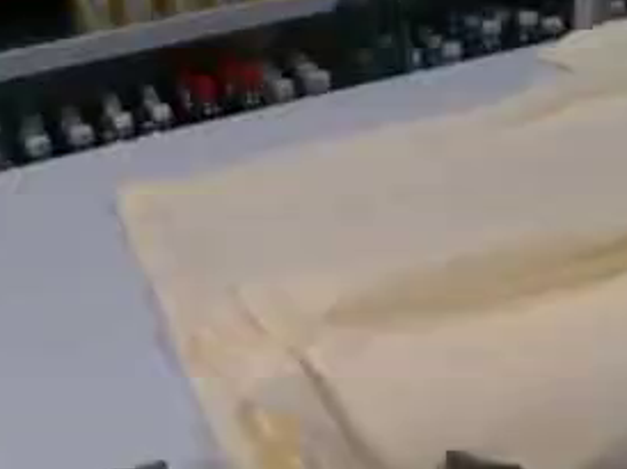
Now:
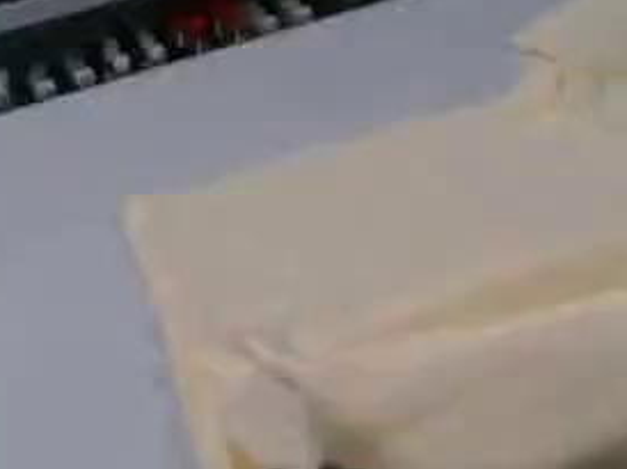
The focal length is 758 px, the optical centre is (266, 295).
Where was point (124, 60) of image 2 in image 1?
[126, 118]
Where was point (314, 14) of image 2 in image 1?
[331, 81]
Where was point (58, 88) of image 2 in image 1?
[52, 146]
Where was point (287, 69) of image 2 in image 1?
[322, 144]
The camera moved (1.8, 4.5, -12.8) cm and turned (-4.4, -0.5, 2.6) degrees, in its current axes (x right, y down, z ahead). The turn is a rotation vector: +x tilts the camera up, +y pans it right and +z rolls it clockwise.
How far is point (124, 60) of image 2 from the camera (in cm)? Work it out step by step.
In image 1: (126, 118)
Lens distortion: small
Corrected for the turn = (126, 118) rotated by (4.4, 0.5, -2.6) degrees = (121, 62)
Shift in x = 121 − 124 = -3 px, too small to triangulate
Estimated depth ≈ 140.3 cm
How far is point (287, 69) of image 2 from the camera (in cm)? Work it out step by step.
In image 1: (322, 144)
Lens distortion: small
Corrected for the turn = (322, 144) rotated by (4.4, 0.5, -2.6) degrees = (321, 80)
Shift in x = 321 − 287 = 34 px
Pixels from centre = 321 − 266 = 55 px
Depth = (focal length × move right − pixels from centre × move ahead) / shift = (758 × 1.8 − 55 × (-12.8)) / 34 = (1364.4 − (-704)) / 34 = 2068.4 / 34 = 60.8 cm
